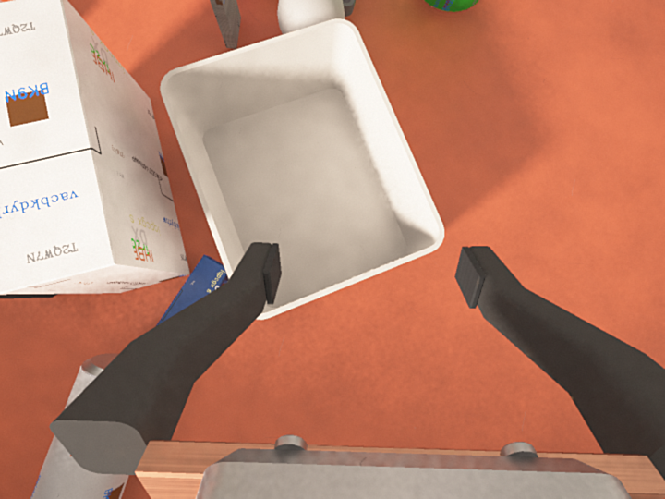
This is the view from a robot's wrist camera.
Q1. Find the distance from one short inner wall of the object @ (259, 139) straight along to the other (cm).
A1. 16.8

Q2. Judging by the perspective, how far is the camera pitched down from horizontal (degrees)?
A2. 82

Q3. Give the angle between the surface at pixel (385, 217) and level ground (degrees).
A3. 0

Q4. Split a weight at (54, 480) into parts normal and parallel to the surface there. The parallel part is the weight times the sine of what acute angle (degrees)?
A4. 13

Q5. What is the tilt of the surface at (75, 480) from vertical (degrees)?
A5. 77

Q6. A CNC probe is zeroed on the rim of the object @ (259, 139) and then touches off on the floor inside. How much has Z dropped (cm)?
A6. 7.5

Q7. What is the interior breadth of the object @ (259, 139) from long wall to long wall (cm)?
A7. 13.3

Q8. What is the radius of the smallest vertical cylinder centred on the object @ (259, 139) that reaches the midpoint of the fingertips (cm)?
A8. 7.9

